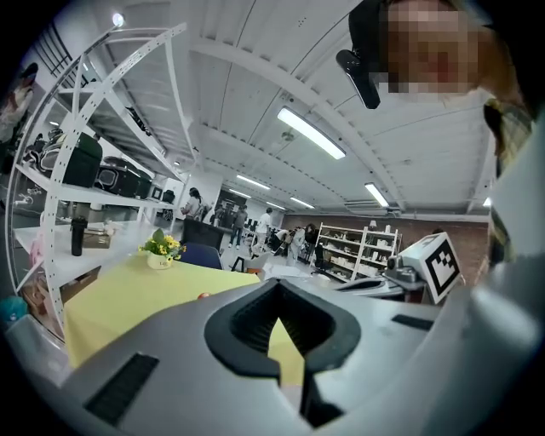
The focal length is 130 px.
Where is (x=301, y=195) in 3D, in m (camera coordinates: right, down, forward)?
(1.135, -0.886, 5.141)

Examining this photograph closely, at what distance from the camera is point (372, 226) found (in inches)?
136.18

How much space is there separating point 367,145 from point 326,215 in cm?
386.8

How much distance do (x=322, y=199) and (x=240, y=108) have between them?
4177mm

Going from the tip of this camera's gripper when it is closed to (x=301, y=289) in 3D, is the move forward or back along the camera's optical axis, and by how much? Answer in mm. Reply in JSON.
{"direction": "back", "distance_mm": 22}

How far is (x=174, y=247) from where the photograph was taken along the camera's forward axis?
57.2 centimetres

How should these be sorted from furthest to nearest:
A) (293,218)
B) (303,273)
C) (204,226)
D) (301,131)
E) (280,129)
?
(293,218)
(303,273)
(280,129)
(301,131)
(204,226)

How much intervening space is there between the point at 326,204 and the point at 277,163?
2.741 meters

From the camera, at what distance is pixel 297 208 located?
563.7cm

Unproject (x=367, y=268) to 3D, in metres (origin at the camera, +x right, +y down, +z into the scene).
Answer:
(2.751, 1.526, 3.159)

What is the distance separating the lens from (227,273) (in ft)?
2.613

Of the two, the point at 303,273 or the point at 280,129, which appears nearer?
the point at 280,129

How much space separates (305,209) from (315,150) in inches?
142.25

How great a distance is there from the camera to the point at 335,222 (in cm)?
490.9

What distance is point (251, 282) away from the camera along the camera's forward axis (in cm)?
78.5

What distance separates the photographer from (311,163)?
9.558 ft

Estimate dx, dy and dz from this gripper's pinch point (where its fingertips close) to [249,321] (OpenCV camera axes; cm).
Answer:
(-2.3, 1.1, -4.5)

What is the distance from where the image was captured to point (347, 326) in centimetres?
4.6

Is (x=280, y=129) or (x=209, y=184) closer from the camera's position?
(x=280, y=129)

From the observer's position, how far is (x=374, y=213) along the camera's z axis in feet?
12.072

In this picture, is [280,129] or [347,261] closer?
[280,129]

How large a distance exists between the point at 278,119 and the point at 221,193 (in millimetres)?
4227

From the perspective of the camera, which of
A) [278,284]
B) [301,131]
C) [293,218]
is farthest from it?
[293,218]

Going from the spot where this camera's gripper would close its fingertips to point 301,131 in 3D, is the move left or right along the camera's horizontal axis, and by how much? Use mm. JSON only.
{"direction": "right", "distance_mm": 381}

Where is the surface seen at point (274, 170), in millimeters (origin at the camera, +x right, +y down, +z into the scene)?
(17, -1436, 3842)

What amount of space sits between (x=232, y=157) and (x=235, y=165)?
62.0 centimetres

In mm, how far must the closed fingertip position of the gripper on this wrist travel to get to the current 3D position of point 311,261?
5302
